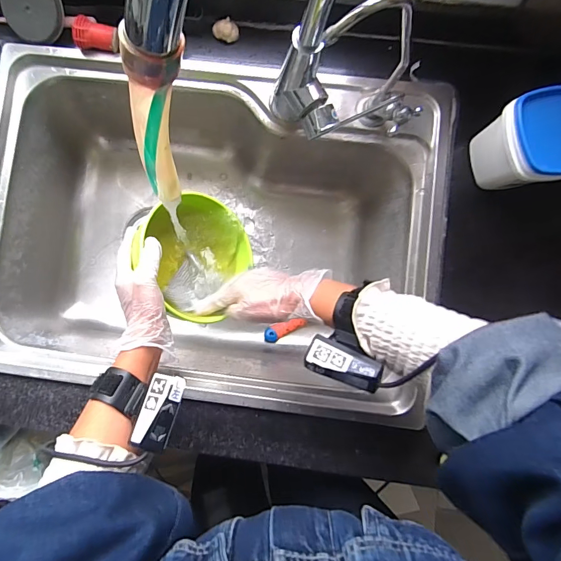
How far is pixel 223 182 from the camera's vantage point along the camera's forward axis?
69.8 cm

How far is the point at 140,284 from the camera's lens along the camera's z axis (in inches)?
15.29

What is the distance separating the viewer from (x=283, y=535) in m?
0.26

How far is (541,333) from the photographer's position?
12.68 inches

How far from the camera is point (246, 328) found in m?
0.71

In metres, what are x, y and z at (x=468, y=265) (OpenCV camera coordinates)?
(0.248, -0.023, 0.566)

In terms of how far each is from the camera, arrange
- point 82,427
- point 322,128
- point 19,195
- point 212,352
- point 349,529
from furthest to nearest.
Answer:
point 212,352, point 19,195, point 322,128, point 82,427, point 349,529

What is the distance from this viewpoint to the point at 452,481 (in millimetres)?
309

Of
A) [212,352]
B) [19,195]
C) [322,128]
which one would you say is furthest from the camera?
[212,352]

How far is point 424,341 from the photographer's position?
35.0 cm

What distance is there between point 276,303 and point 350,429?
0.20 meters

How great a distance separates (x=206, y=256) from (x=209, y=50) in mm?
283

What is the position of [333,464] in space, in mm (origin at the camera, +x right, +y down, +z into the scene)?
(60, 230, 509)

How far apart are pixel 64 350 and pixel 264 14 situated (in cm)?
53.8

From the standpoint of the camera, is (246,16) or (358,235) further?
(358,235)

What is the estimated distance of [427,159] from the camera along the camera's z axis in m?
0.53

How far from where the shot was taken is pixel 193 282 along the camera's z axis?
0.52m

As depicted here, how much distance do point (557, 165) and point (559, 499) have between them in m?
0.34

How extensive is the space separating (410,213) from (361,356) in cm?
24.9

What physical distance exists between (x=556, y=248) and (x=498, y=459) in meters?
0.38

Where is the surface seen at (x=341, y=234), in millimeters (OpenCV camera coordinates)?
(101, -84, 702)

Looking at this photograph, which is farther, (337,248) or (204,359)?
(337,248)

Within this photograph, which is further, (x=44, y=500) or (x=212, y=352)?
(x=212, y=352)
